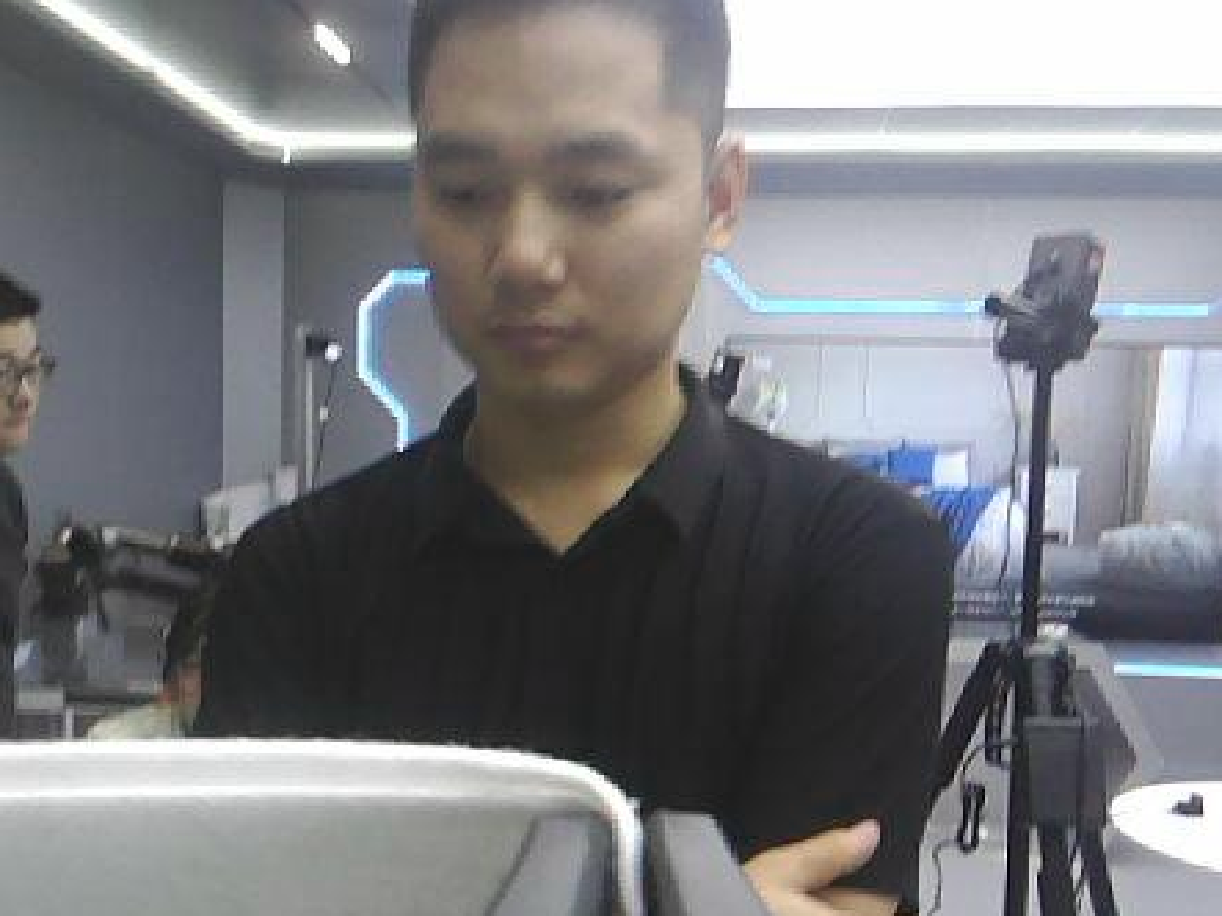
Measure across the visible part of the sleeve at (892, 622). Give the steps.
Physical size ~ 16.3 cm
Edges: (833, 826), (925, 511)
Size in the image = sqrt((925 - 833)**2 + (826 - 511)**2) = 328 px
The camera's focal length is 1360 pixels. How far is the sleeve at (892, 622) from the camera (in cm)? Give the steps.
Depth = focal length * physical size / size in the image = 1360 * 16.3 / 328 = 67.6 cm
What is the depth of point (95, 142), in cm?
408.1
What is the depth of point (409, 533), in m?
0.662
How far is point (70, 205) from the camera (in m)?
3.966
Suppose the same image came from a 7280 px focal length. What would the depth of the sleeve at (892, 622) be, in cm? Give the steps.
Depth = focal length * physical size / size in the image = 7280 * 16.3 / 328 = 361.8 cm
